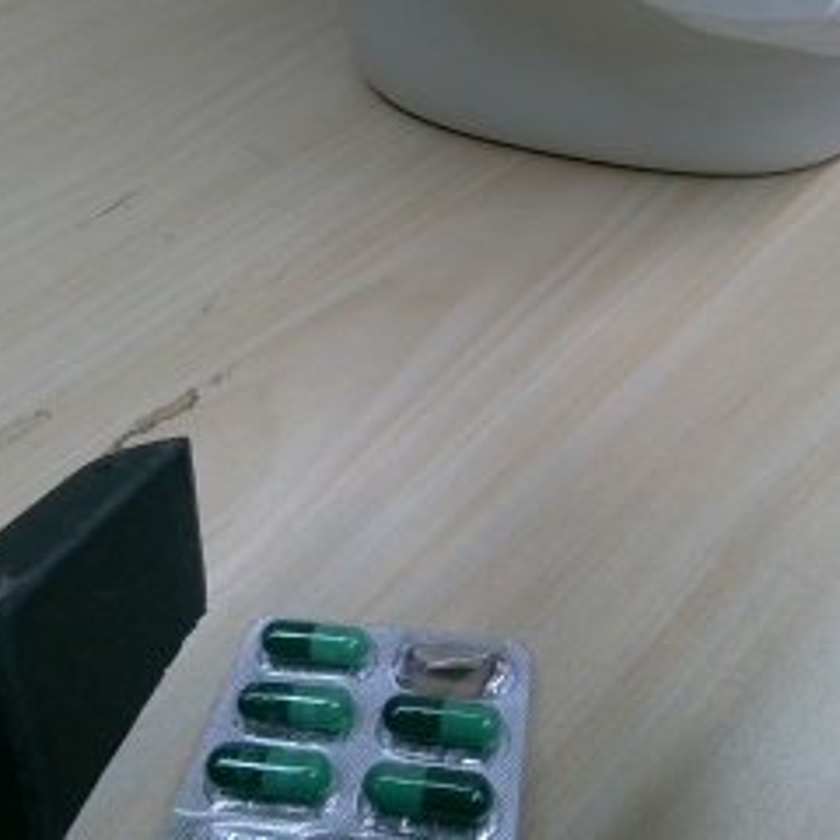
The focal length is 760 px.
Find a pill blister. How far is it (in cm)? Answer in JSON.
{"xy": [362, 743], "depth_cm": 13.3}
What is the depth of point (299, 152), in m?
0.240
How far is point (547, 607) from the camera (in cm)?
15.3
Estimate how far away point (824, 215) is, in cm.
21.1
